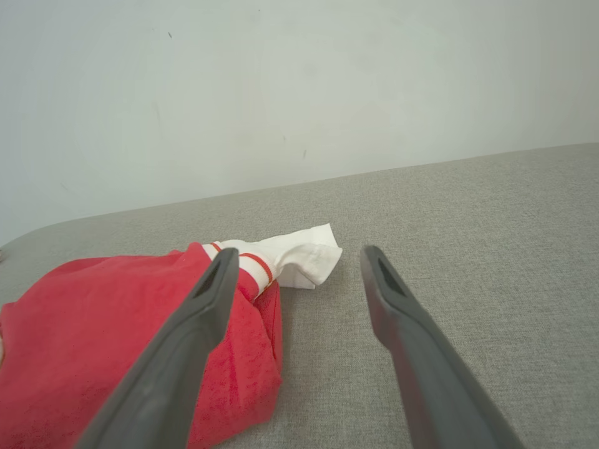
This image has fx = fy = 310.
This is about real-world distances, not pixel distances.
straight-line distance the point at <108, 328> to the point at <165, 207>: 13.5 inches
Distance (the point at <40, 166>, the point at <495, 133>): 38.6 inches
farther target (the point at <40, 320>, the point at <165, 207>): the point at <165, 207>
closest to lens, the point at <4, 297> or the point at <495, 133>: the point at <4, 297>
Distance (the point at <40, 320>, the point at <4, 297>): 9.1 inches
foreground pick, the point at <108, 328> vs the point at <40, 166>: the point at <108, 328>
